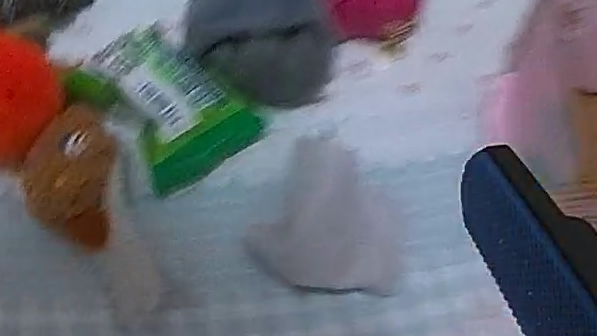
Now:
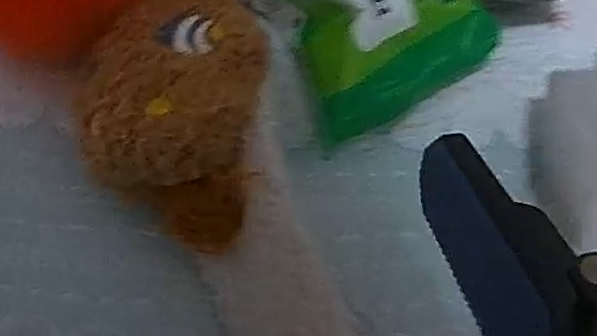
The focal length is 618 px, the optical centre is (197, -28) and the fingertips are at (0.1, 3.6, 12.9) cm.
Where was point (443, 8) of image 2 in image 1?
[218, 111]
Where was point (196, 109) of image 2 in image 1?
[76, 180]
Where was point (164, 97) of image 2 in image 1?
[62, 176]
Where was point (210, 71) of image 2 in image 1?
[83, 161]
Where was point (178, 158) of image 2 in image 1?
[69, 205]
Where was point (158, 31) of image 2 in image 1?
[59, 143]
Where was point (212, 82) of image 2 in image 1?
[84, 166]
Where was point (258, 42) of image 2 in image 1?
[109, 142]
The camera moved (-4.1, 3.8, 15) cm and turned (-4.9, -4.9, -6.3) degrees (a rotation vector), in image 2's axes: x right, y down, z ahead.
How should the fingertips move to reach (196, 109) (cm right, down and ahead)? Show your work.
Same point in image 1: (76, 180)
Lens distortion: too large to triangulate
Depth by eye ~ 13.6 cm
Right of the camera = (x - centre x) * depth / focal length = (196 - 197) * 13.6 / 618 = 0.0 cm
Down from the camera = (y - centre y) * depth / focal length = (109 - (-28)) * 13.6 / 618 = 3.0 cm
Offset = (right, down, depth) - fingertips = (0.0, 3.0, 13.6) - (0.1, 3.6, 12.9) = (-0.1, -0.6, 0.7) cm
Would the fingertips close on that exact spot? maybe
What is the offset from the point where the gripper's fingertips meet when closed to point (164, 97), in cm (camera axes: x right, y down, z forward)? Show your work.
Same point in image 1: (62, 176)
Lens distortion: too large to triangulate
Depth by eye ~ 13.8 cm
Right of the camera = (x - centre x) * depth / focal length = (164 - 197) * 13.8 / 618 = -0.7 cm
Down from the camera = (y - centre y) * depth / focal length = (97 - (-28)) * 13.8 / 618 = 2.8 cm
Offset = (right, down, depth) - fingertips = (-0.7, 2.8, 13.8) - (0.1, 3.6, 12.9) = (-0.8, -0.8, 0.9) cm
Would the fingertips close on that exact spot? maybe
